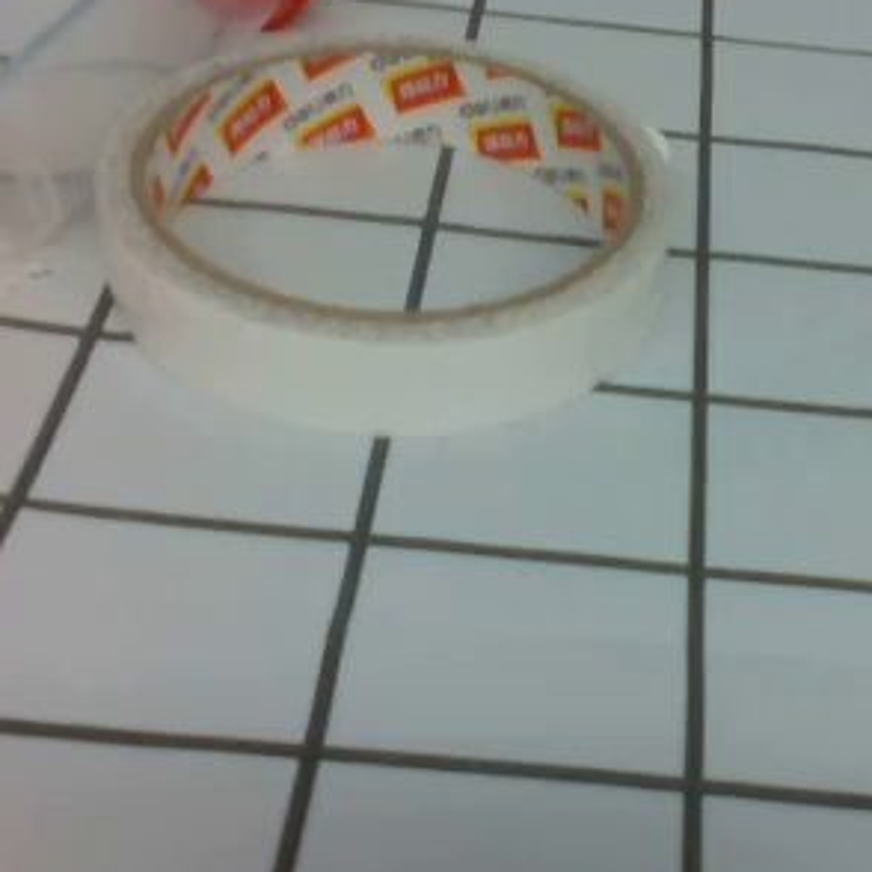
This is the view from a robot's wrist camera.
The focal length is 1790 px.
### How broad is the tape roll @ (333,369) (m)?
Approximately 0.089 metres.

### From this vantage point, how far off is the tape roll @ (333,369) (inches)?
Roughly 10.8 inches.

